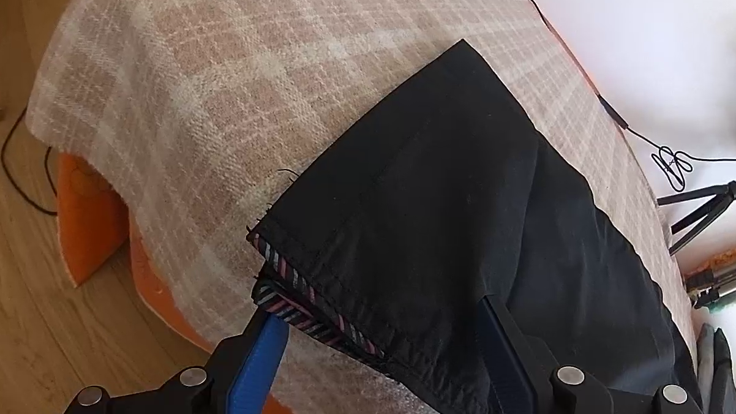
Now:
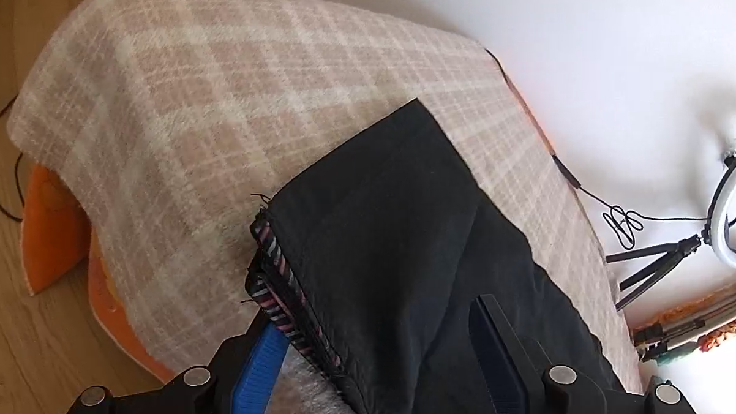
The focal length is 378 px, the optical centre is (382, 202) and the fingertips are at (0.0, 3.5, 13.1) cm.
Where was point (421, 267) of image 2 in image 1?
[495, 219]
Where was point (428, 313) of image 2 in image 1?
[502, 268]
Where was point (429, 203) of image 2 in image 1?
[494, 148]
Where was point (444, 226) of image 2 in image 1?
[507, 173]
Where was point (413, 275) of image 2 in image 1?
[488, 229]
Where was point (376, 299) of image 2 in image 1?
[451, 258]
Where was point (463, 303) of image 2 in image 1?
[535, 254]
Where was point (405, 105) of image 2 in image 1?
[451, 46]
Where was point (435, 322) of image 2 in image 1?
[509, 278]
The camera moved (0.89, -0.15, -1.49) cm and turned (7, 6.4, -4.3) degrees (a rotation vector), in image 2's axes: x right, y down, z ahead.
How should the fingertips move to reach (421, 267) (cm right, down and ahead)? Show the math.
Match in image 1: (495, 219)
Lens distortion: too large to triangulate
Depth by eye ≈ 16.3 cm
Right of the camera = (x - centre x) * depth / focal length = (421 - 382) * 16.3 / 378 = 1.7 cm
Down from the camera = (y - centre y) * depth / focal length = (267 - 202) * 16.3 / 378 = 2.8 cm
From the fingertips = (right, down, depth) - fingertips = (1.7, 2.8, 16.3) - (0.0, 3.5, 13.1) = (1.7, -0.7, 3.2) cm
Between the fingers? no
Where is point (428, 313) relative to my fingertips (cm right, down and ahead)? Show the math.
Match in image 1: (502, 268)
Lens distortion: too large to triangulate
Depth by eye ≈ 15.5 cm
Right of the camera ≈ 2.0 cm
Down from the camera ≈ 4.7 cm
From the fingertips = (right, down, depth) - fingertips = (2.0, 4.7, 15.5) - (0.0, 3.5, 13.1) = (2.0, 1.2, 2.4) cm
Between the fingers? no
